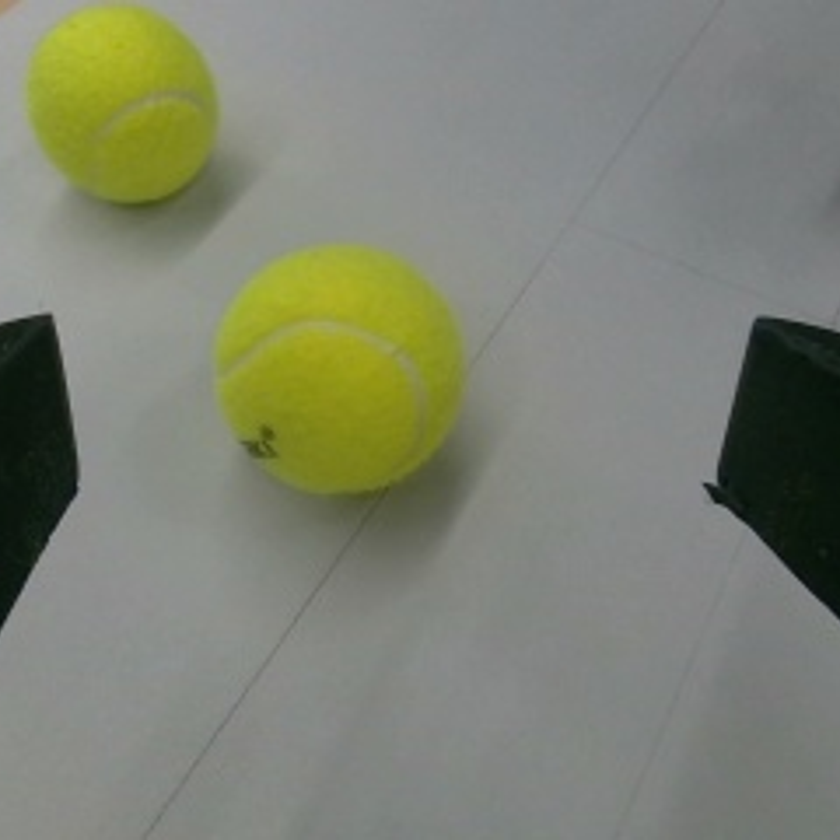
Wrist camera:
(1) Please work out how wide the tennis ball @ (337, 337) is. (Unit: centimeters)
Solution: Around 6.2 centimeters across.
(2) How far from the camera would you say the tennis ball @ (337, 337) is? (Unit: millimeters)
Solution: Estimated at 176 millimeters.
